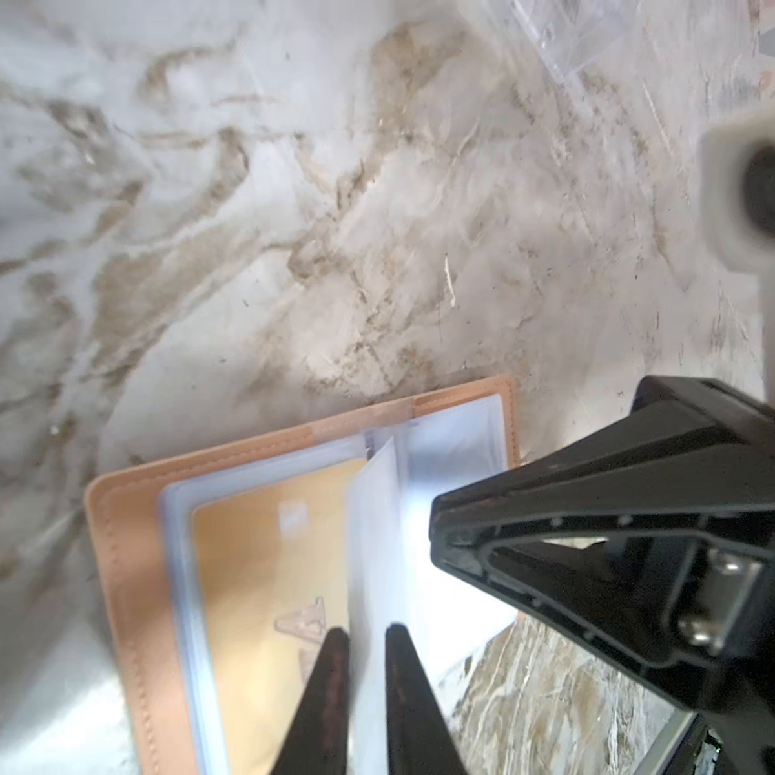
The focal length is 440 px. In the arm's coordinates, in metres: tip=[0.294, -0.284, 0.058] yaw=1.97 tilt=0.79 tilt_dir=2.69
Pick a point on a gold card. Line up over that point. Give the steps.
Gold card: at (268, 537)
Spot straight below the gripper: (271, 594)
Gap right in the picture ~ -0.001 m
Gap up in the picture ~ 0.017 m
Picture right, in the arm's axes = (cos(yaw), sin(yaw)) = (cos(1.97), sin(1.97)) = (-0.389, 0.921)
Picture up, in the arm's axes = (-sin(yaw), cos(yaw)) = (-0.921, -0.389)
Move = gap right * picture right + gap up * picture up = -0.001 * (-0.389, 0.921) + 0.017 * (-0.921, -0.389) = (-0.015, -0.008) m
Goal = tip + move = (0.294, -0.284) + (-0.015, -0.008) = (0.279, -0.292) m
Distance to move = sqrt((-0.015)**2 + (-0.008)**2) = 0.017 m
Lined up already (within 0.02 m)? 0.017 < 0.02, so yes
